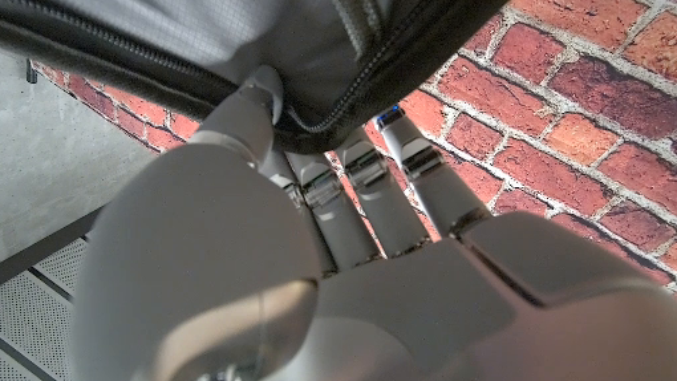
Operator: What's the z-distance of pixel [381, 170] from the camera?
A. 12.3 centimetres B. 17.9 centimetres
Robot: A
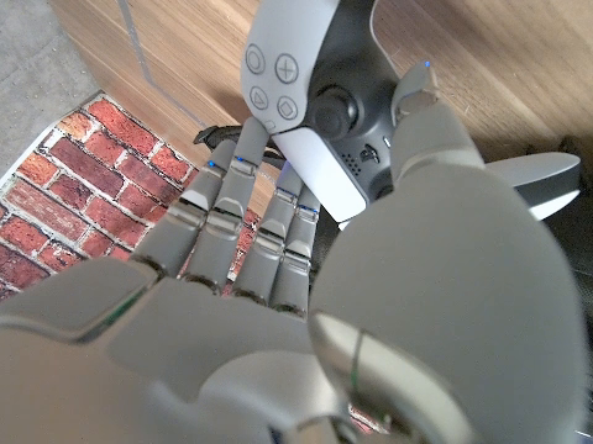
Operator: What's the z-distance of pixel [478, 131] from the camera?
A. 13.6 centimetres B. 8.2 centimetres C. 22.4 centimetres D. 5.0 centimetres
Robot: C
